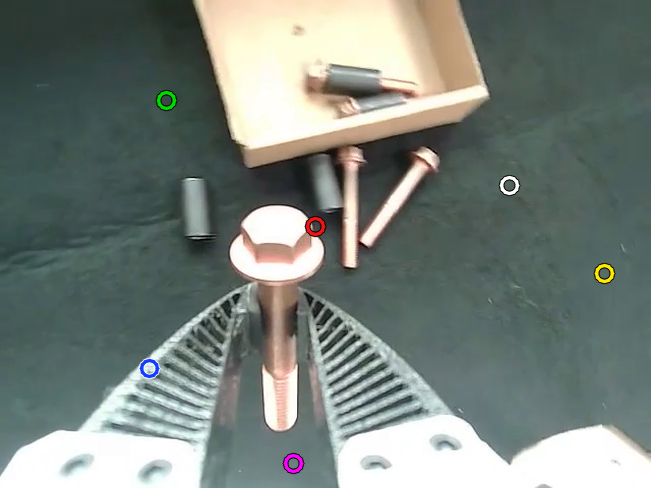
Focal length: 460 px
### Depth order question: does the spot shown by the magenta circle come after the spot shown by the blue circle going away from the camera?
yes

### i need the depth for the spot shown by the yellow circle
The camera is 31.9 centimetres from the spot shown by the yellow circle.

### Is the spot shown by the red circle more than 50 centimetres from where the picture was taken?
no

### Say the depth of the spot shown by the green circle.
It's about 30.0 centimetres away.

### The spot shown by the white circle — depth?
32.2 centimetres.

